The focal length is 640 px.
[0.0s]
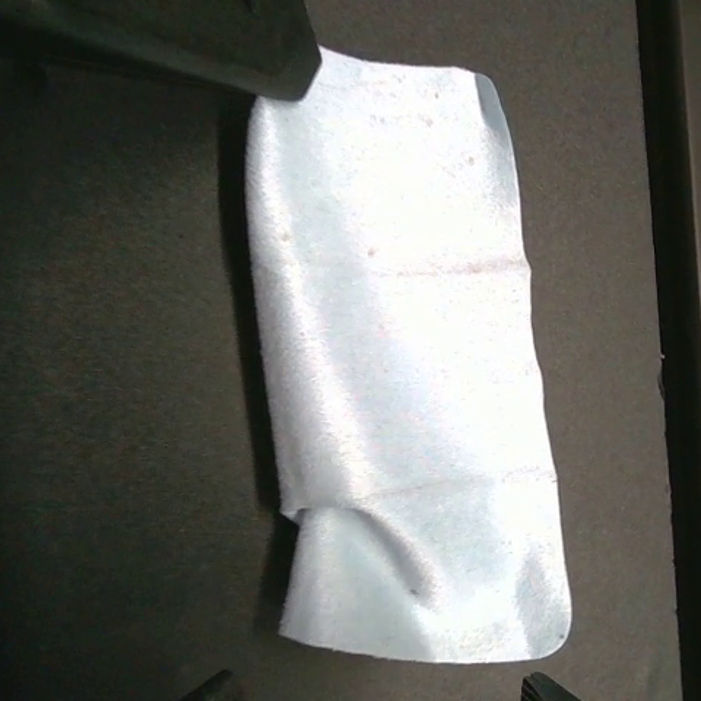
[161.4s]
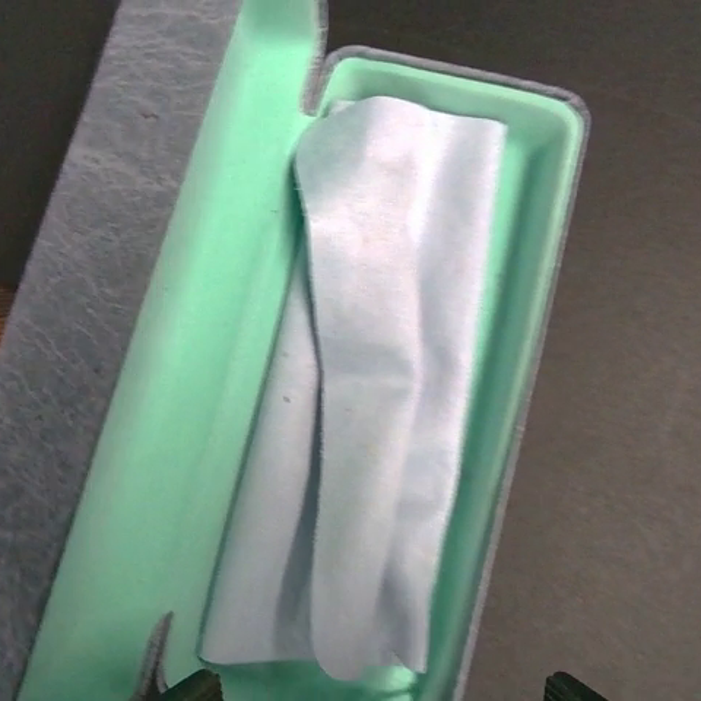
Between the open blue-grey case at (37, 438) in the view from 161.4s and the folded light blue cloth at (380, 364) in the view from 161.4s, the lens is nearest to the open blue-grey case.
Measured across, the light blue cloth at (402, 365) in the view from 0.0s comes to 2.5 inches.
